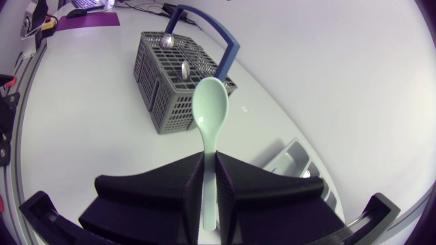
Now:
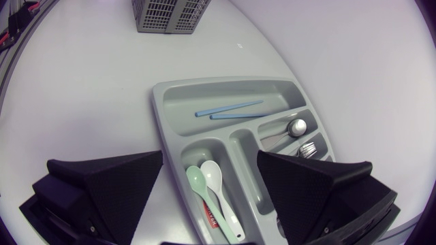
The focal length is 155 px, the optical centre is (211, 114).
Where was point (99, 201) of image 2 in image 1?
on the gripper
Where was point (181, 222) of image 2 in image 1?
out of view
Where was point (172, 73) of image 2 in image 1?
hidden
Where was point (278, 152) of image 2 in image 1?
hidden
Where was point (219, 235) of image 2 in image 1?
out of view
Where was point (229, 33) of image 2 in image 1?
[233, 99]
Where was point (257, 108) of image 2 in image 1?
hidden
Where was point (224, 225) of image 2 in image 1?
out of view
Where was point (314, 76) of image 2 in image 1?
[308, 118]
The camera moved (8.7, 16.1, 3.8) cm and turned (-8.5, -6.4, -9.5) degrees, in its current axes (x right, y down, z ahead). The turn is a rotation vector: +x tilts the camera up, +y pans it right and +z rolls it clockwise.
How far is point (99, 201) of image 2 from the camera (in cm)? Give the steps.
Match in image 1: it moves with the camera, so can't triangulate
Estimated depth ≈ 3.8 cm
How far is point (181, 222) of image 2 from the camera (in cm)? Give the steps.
Match in image 1: out of view, so can't triangulate
Estimated depth ≈ 15.3 cm
